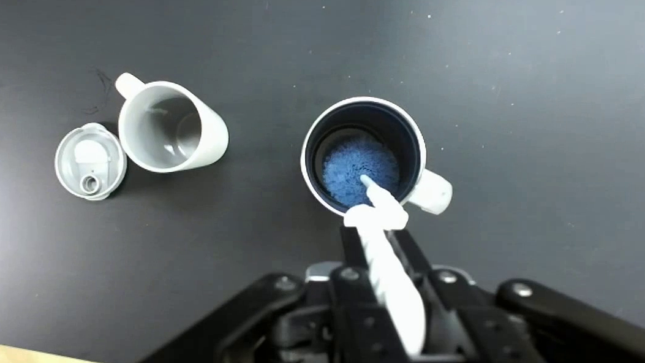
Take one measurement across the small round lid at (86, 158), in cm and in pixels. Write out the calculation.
Real span: about 9.0 cm
Opposite edges: (64, 136), (116, 187)
Apparent span = sqrt((116 - 64)^2 + (187 - 136)^2) = 73 px
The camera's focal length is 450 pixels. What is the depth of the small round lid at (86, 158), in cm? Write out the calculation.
Depth = focal length * real span / apparent span = 450 * 9.0 / 73 = 55.5 cm
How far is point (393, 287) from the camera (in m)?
0.131
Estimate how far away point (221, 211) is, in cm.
56.1
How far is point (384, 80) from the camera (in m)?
0.528
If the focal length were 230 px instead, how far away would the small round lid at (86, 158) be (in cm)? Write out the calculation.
Depth = focal length * real span / apparent span = 230 * 9.0 / 73 = 28.4 cm
